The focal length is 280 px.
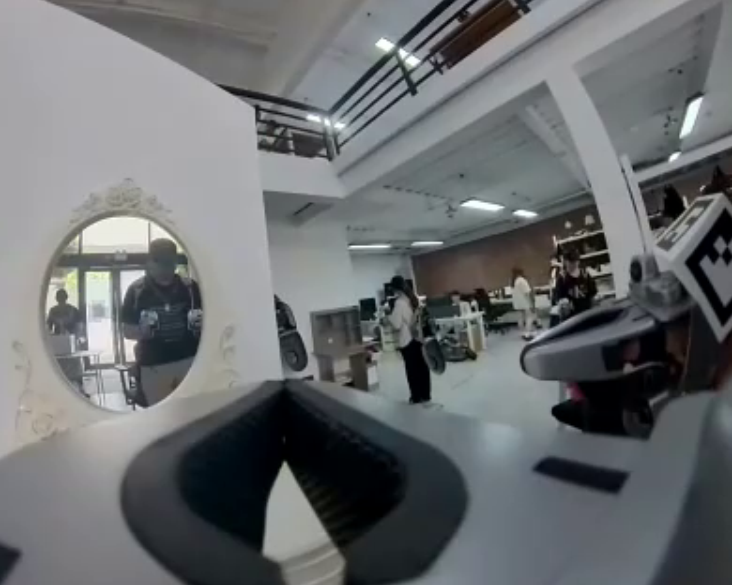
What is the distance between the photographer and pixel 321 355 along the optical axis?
4.017m

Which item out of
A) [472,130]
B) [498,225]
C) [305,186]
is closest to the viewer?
[472,130]

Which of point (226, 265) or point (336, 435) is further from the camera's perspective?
point (226, 265)

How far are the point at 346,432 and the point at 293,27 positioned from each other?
17.741 feet

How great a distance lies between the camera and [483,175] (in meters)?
4.095

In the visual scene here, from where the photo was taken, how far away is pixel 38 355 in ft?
1.325

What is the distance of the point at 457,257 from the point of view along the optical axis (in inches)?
252.76

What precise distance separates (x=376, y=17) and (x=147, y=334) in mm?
5238

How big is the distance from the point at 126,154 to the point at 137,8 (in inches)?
185.80

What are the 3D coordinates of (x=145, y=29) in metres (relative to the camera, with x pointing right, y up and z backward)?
(-3.237, 4.224, -2.366)

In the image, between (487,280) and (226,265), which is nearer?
(226,265)

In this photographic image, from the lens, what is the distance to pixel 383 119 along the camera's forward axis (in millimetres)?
2823

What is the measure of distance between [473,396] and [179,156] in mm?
3994

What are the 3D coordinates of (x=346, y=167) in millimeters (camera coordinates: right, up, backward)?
(-188, 1507, -3244)

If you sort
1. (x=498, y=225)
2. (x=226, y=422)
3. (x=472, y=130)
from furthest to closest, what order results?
(x=498, y=225) > (x=472, y=130) > (x=226, y=422)

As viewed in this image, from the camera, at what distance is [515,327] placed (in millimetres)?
6858

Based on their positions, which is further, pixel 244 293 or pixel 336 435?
pixel 244 293

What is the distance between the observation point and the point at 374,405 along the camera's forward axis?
9.1cm

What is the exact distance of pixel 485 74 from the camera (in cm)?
185.4

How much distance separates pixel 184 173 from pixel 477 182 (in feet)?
14.931

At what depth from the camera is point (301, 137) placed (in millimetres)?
3123

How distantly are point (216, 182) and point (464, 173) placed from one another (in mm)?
3894

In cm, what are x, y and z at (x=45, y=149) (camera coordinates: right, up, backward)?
(-87.5, 38.5, -39.5)
